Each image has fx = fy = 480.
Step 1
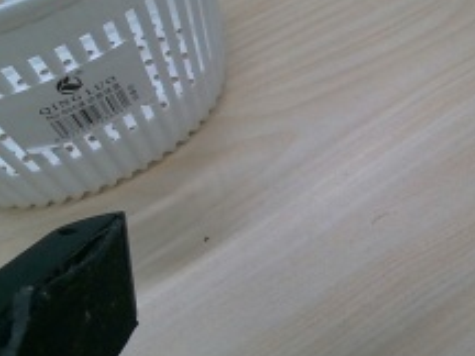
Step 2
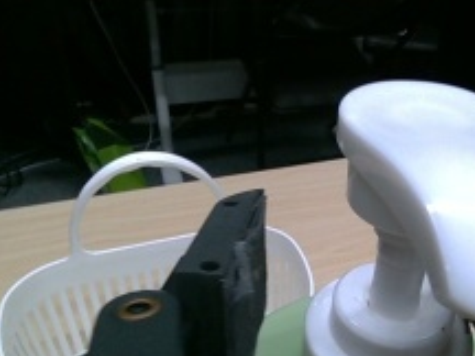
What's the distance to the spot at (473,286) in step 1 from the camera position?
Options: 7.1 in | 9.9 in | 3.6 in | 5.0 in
7.1 in
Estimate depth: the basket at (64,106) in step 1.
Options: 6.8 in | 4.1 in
6.8 in
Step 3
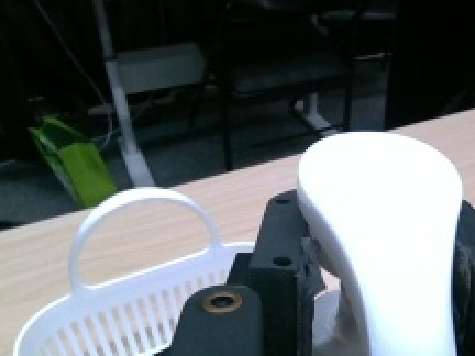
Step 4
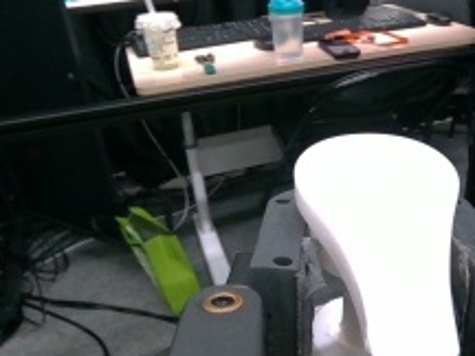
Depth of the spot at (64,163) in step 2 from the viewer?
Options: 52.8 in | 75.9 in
75.9 in
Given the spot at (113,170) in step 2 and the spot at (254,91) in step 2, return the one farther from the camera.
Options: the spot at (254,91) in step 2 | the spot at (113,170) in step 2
the spot at (254,91) in step 2
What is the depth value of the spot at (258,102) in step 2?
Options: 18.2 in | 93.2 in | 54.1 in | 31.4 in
54.1 in
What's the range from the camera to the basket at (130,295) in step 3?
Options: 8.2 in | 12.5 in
12.5 in
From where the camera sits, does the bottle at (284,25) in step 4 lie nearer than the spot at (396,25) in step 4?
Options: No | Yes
Yes
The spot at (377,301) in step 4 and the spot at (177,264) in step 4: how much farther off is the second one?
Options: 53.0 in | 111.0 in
53.0 in
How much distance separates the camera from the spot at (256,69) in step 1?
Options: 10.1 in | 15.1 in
10.1 in
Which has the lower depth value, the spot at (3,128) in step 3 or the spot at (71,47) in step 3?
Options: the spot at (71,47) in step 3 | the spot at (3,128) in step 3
the spot at (3,128) in step 3
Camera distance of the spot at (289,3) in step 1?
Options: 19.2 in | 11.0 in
11.0 in
